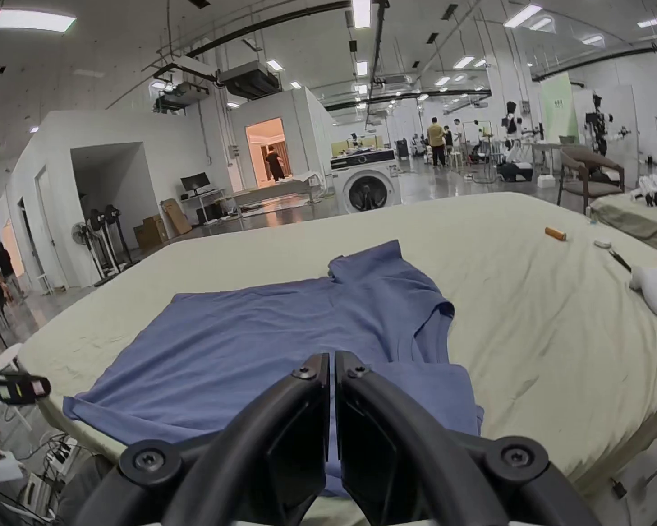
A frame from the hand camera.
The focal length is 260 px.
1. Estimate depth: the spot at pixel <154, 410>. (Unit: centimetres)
Around 29.4 cm.
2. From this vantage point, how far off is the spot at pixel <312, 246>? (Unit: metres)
Looks like 0.864 m.
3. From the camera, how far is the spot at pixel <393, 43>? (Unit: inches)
258.9 in from the camera.
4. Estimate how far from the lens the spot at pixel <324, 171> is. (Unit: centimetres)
It's about 697.9 cm away.
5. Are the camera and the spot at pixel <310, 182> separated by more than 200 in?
No
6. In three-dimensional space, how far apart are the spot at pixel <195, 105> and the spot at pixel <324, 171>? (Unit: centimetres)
Estimated: 426.3 cm.
